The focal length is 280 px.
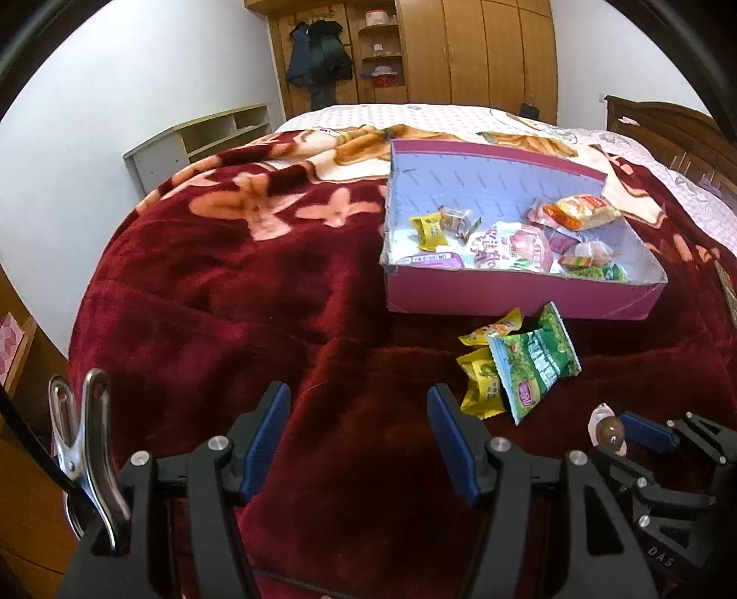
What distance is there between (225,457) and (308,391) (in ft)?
0.329

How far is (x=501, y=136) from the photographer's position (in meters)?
0.584

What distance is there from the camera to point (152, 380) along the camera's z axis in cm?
16.4

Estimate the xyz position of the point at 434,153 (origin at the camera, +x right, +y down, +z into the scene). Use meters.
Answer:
(0.083, -0.173, 0.257)

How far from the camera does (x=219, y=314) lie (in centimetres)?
20.1

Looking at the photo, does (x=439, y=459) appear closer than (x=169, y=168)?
Yes

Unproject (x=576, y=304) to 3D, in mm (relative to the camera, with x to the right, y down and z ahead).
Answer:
(174, -9, 172)

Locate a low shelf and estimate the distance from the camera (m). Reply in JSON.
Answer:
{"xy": [203, 138], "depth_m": 1.200}

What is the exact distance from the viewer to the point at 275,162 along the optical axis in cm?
39.2

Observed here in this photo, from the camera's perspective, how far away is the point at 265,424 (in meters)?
0.085

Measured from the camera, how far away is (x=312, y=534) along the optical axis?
0.355ft

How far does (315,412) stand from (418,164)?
0.865 feet

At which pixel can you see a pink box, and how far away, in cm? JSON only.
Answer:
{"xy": [516, 297], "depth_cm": 18.0}

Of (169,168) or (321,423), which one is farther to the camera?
(169,168)

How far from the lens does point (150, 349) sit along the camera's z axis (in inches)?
6.82

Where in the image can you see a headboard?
(668, 129)

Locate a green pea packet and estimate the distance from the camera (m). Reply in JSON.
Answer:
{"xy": [535, 364], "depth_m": 0.154}

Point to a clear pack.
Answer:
(608,431)

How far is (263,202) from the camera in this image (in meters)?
0.337

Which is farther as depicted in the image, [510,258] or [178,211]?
[178,211]

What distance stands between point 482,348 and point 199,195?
0.330 meters

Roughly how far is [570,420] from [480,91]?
3002mm
